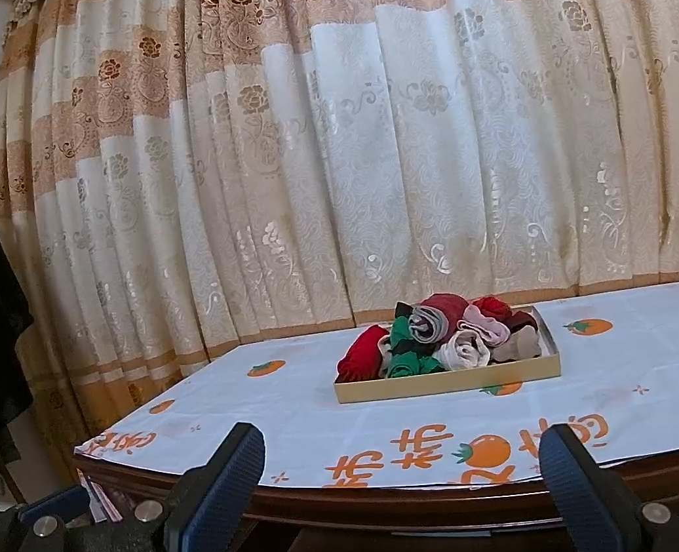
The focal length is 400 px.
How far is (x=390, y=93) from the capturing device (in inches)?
30.28

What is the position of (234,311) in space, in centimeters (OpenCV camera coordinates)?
(-28.2, 9.0, 104.3)

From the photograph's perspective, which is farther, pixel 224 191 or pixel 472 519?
pixel 224 191

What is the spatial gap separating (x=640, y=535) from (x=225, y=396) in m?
0.696

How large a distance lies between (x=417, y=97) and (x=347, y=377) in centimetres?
57.4

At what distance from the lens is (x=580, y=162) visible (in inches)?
26.41

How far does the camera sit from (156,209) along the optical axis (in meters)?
0.996

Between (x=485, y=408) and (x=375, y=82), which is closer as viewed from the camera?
(x=485, y=408)

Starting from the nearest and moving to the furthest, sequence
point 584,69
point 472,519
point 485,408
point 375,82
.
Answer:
point 472,519, point 485,408, point 584,69, point 375,82

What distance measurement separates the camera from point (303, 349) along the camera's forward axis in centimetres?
86.4

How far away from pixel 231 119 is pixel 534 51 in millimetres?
692

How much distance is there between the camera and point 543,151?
708mm

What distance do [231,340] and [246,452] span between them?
39.71 inches

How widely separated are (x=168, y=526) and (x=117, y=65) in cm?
136.0

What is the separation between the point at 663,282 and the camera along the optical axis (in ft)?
2.147

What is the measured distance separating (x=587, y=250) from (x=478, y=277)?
24.5 centimetres

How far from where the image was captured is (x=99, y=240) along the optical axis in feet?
3.640

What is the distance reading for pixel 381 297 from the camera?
0.899m

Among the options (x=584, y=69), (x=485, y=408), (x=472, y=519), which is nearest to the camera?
(x=472, y=519)

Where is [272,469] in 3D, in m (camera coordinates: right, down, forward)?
(-0.080, 0.210, 0.406)

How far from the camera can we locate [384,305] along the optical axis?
90.3 centimetres

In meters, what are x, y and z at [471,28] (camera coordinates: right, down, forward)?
(0.242, -0.511, 0.670)

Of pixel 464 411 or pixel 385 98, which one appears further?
pixel 385 98
